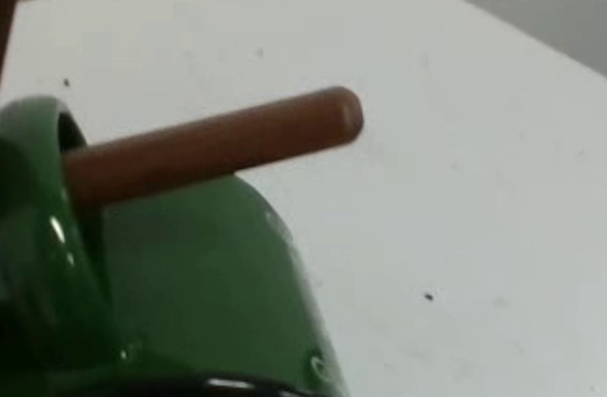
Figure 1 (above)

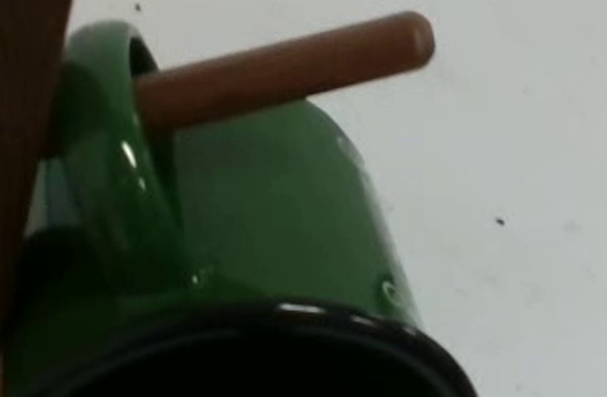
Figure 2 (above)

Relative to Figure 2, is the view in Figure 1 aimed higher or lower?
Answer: higher
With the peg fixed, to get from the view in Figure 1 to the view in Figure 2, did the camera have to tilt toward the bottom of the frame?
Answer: yes
